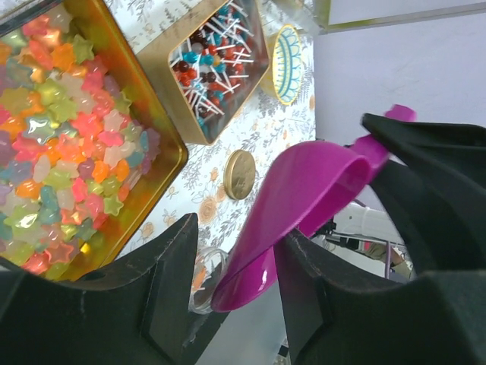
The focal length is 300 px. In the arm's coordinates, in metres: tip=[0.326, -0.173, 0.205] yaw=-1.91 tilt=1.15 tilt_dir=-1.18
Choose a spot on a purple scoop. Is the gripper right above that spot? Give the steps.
Purple scoop: at (316, 176)
Spot straight below the gripper: (51, 183)
Gap right in the image ≈ 0.011 m
Gap up in the image ≈ 0.024 m
Image right, in the arm's axes = (cos(yaw), sin(yaw)) = (cos(-1.91), sin(-1.91)) = (-0.333, -0.943)
Image up, in the arm's axes = (-sin(yaw), cos(yaw)) = (0.943, -0.333)
Move = gap right × image right + gap up × image up = 0.011 × (-0.333, -0.943) + 0.024 × (0.943, -0.333) = (0.019, -0.018) m
New position = tip + move = (0.326, -0.173) + (0.019, -0.018) = (0.345, -0.191) m
Distance to move = √(0.019² + (-0.018)²) = 0.026 m
Lined up (within 0.02 m)? 0.026 ≥ 0.02, so no
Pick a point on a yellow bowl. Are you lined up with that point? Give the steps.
Yellow bowl: at (282, 80)
Spot straight below the gripper: (51, 183)
Gap right in the image ≈ 0.394 m
Gap up in the image ≈ 0.116 m
Image right, in the arm's axes = (cos(yaw), sin(yaw)) = (cos(-1.91), sin(-1.91)) = (-0.333, -0.943)
Image up, in the arm's axes = (-sin(yaw), cos(yaw)) = (0.943, -0.333)
Move = gap right × image right + gap up × image up = 0.394 × (-0.333, -0.943) + 0.116 × (0.943, -0.333) = (-0.022, -0.410) m
New position = tip + move = (0.326, -0.173) + (-0.022, -0.410) = (0.304, -0.583) m
Distance to move = √((-0.022)² + (-0.410)²) = 0.411 m
Lined up (within 0.02 m)? 0.411 ≥ 0.02, so no
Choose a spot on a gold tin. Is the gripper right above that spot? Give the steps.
Gold tin: at (154, 57)
Spot straight below the gripper: (51, 183)
Gap right in the image ≈ 0.101 m
Gap up in the image ≈ 0.108 m
Image right, in the arm's axes = (cos(yaw), sin(yaw)) = (cos(-1.91), sin(-1.91)) = (-0.333, -0.943)
Image up, in the arm's axes = (-sin(yaw), cos(yaw)) = (0.943, -0.333)
Move = gap right × image right + gap up × image up = 0.101 × (-0.333, -0.943) + 0.108 × (0.943, -0.333) = (0.068, -0.131) m
New position = tip + move = (0.326, -0.173) + (0.068, -0.131) = (0.394, -0.304) m
Distance to move = √(0.068² + (-0.131)²) = 0.148 m
Lined up (within 0.02 m)? 0.148 ≥ 0.02, so no
